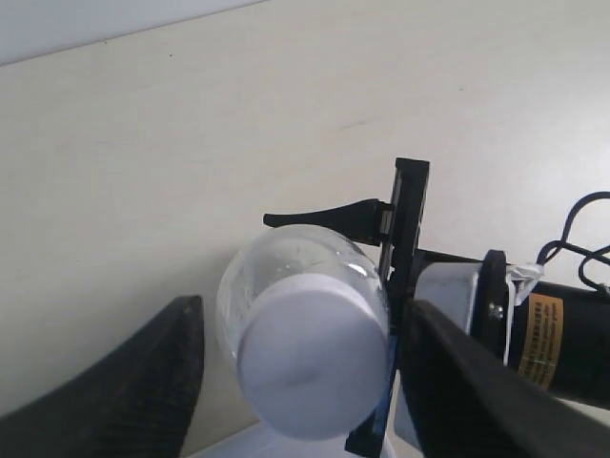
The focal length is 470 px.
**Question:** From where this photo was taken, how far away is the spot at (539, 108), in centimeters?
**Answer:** 43.7

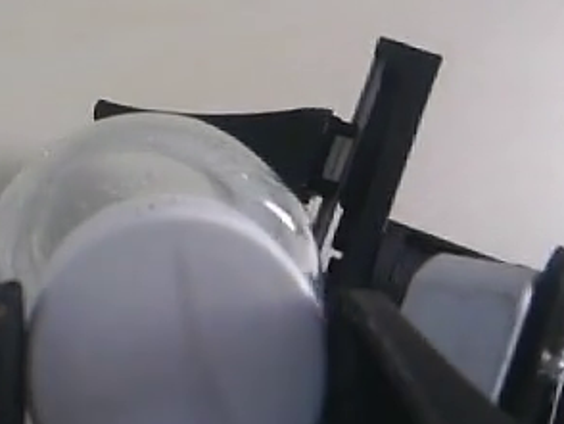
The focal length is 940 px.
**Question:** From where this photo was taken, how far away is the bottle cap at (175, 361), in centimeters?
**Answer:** 10.4

